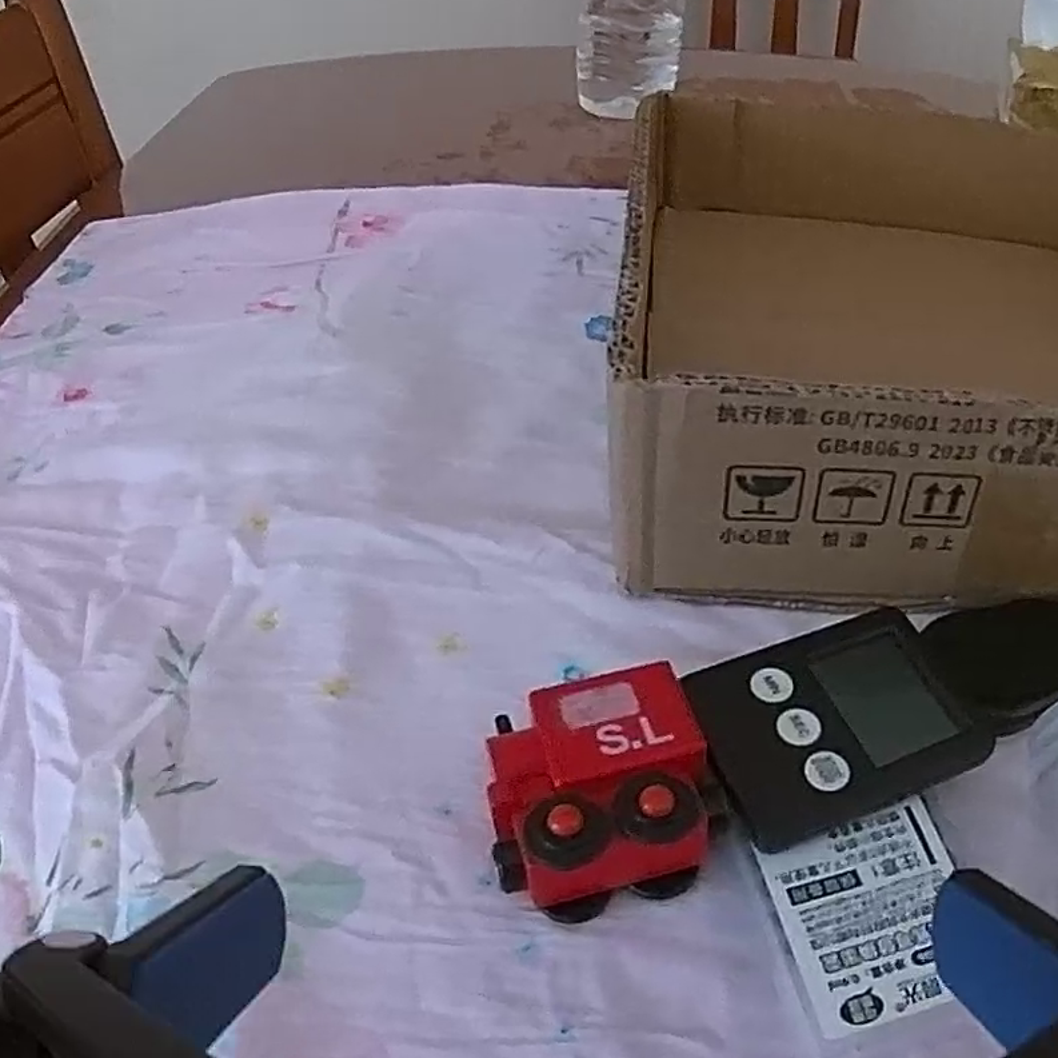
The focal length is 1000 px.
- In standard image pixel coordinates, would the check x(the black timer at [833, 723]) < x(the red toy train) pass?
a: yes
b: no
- b
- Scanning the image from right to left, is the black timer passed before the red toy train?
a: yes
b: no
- a
